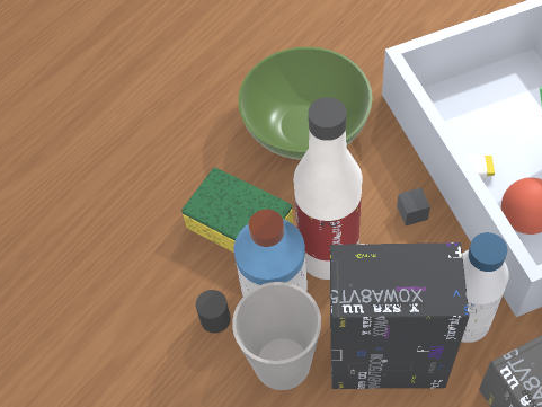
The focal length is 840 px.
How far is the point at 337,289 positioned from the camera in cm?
65.8

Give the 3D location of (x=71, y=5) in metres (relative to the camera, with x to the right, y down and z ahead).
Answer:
(-0.250, -0.249, 1.066)

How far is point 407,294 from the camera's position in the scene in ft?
2.137

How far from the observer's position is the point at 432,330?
0.663 metres

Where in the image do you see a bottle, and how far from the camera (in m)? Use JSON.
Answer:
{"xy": [483, 282], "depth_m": 0.703}

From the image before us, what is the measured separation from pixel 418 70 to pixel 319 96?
0.114m

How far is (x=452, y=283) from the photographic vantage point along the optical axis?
65.4 centimetres

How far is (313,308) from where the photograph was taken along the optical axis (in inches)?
28.51

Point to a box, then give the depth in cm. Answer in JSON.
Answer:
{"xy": [396, 313], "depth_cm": 64.3}

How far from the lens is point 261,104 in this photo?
3.088ft

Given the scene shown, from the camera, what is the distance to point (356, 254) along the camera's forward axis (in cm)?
67.3

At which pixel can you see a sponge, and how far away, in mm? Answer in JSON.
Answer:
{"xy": [228, 208], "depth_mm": 851}

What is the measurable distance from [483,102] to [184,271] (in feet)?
1.257

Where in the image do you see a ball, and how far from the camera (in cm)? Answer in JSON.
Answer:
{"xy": [531, 205], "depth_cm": 80.8}

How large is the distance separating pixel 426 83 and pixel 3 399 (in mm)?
557

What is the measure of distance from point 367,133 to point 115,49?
32.7cm

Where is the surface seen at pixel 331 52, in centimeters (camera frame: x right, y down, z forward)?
(6.7, -16.6, 92.9)

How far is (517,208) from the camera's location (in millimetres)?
814
